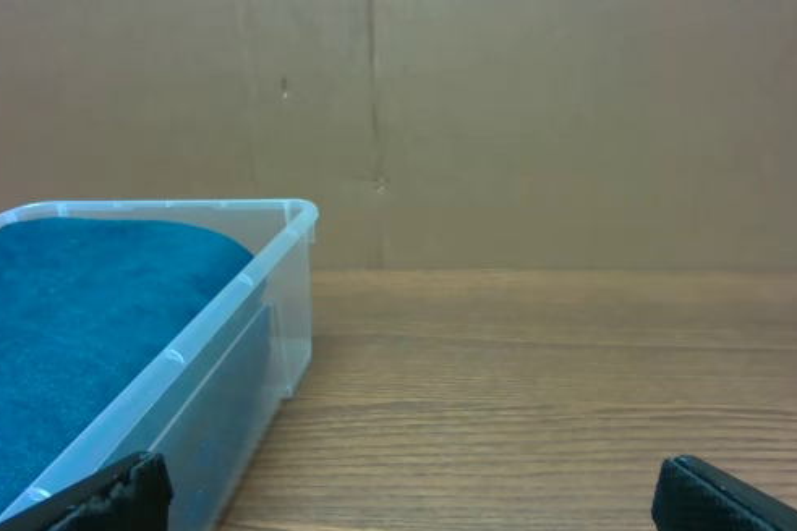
**From where this photo was taken, how far away is the blue towel near (76, 293)?
A. 31.2 centimetres
B. 19.0 centimetres**
A. 31.2 centimetres

**My fingers vs the blue towel near (76, 293): how far apart, left to right?
A. left by 20.2 centimetres
B. right by 20.2 centimetres**
A. left by 20.2 centimetres

